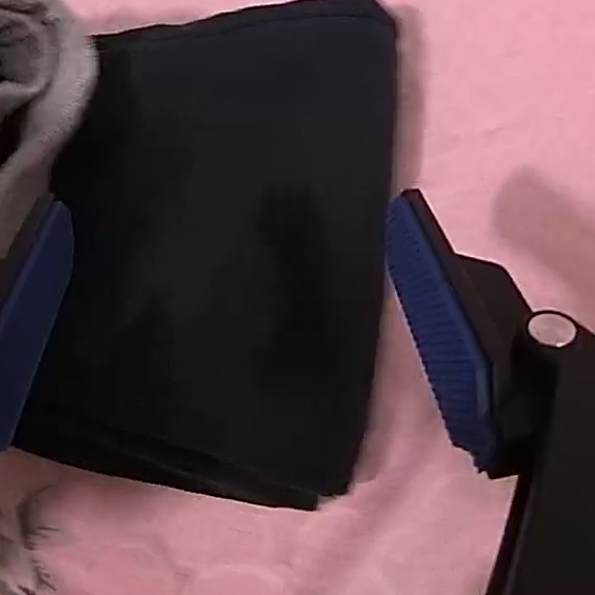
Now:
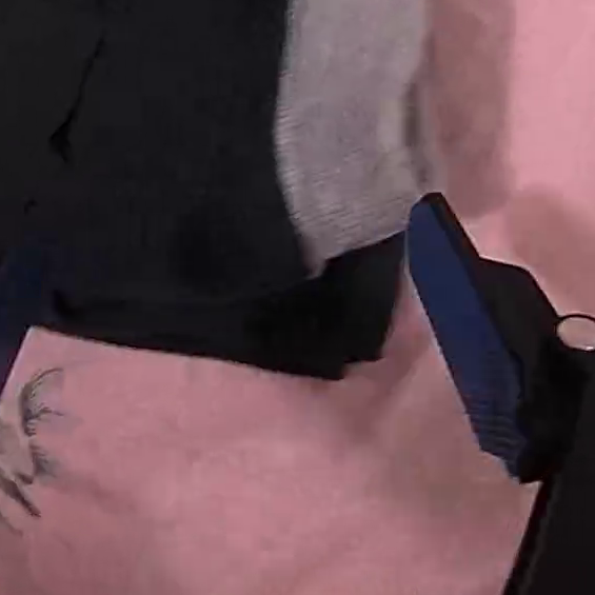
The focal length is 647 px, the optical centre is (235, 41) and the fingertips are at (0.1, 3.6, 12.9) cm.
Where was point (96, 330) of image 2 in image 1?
[87, 452]
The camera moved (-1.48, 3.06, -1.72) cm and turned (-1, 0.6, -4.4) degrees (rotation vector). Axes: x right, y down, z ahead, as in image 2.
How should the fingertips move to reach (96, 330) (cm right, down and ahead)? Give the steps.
Match in image 1: (87, 452)
Lens distortion: too large to triangulate
Depth by eye ≈ 18.2 cm
Right of the camera ≈ -4.3 cm
Down from the camera ≈ 8.9 cm
Offset = (right, down, depth) - fingertips = (-4.3, 8.9, 18.2) - (0.1, 3.6, 12.9) = (-4.4, 5.3, 5.3) cm
Would the fingertips close on that exact spot? no
